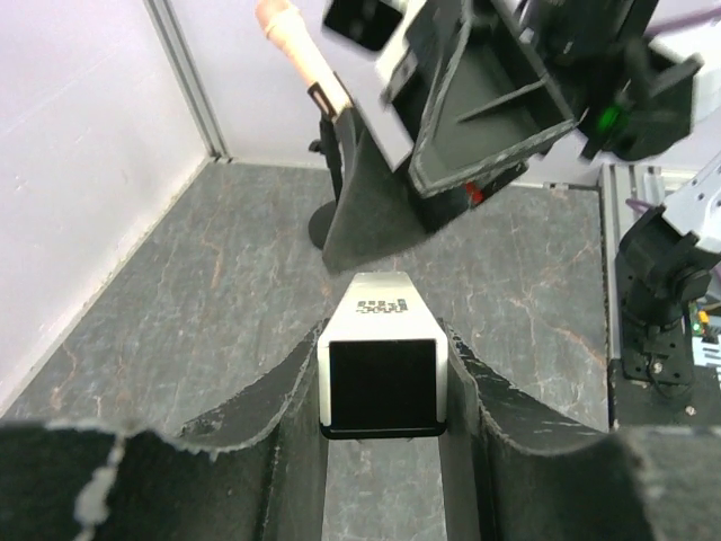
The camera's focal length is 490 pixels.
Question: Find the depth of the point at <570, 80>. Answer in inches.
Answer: 11.6 inches

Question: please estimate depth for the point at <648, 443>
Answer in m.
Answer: 0.033 metres

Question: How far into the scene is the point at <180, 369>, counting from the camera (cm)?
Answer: 63.3 centimetres

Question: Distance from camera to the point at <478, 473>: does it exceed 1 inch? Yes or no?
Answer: yes

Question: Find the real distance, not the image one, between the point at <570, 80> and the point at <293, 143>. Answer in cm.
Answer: 70.5 centimetres

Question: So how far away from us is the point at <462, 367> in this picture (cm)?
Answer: 10.3 centimetres

